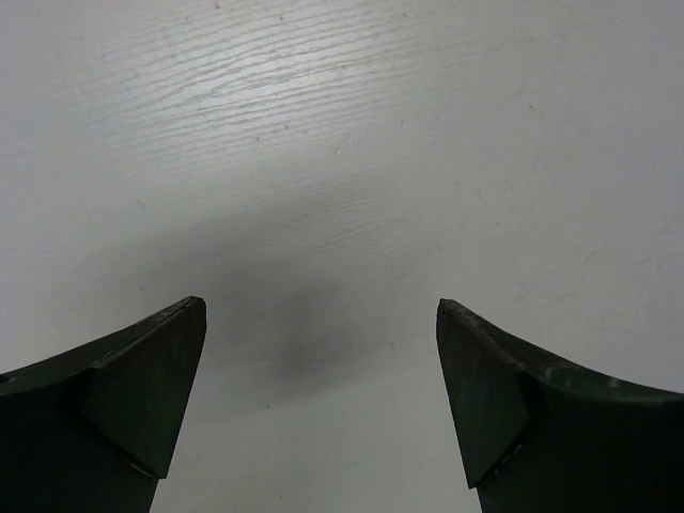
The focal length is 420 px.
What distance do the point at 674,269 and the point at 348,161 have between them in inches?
11.04

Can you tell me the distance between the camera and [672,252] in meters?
0.327

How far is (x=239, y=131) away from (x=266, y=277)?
91 millimetres

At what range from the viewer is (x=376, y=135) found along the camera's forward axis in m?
0.263

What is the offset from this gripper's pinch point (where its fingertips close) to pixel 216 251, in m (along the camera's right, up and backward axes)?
(-0.068, 0.022, -0.113)

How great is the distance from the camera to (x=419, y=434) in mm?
327

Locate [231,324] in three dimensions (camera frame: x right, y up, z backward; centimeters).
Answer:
(-6.8, -4.2, -27.7)

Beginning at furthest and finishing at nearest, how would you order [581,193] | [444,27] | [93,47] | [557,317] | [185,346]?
[557,317] → [581,193] → [444,27] → [93,47] → [185,346]

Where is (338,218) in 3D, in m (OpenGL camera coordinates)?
(0.003, 0.027, -0.272)

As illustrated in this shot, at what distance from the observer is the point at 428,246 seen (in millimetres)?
288

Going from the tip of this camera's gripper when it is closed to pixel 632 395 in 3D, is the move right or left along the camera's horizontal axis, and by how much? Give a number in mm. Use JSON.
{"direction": "right", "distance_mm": 51}

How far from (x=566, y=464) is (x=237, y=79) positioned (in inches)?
9.45

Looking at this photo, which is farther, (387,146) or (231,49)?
(387,146)

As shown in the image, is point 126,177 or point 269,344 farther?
point 269,344

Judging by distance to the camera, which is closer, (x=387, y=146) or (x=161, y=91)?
(x=161, y=91)

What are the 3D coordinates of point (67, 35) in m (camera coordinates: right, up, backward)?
(-0.141, 0.119, -0.220)

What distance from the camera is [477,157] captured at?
278mm

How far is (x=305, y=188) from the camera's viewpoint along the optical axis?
26.3 centimetres

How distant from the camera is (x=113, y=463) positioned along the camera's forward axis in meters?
0.090

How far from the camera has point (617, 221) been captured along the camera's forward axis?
0.310 metres

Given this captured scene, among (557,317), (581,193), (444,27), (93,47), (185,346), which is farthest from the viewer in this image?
(557,317)

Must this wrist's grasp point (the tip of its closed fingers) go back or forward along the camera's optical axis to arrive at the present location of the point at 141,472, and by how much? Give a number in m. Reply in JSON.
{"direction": "back", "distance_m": 0.046}

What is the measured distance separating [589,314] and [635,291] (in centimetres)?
4.3

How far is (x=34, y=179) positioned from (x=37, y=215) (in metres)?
0.021

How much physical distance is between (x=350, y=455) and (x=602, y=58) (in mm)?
332

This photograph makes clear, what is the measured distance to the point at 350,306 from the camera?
28.8 centimetres

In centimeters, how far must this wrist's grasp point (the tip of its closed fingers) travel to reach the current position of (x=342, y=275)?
13.3
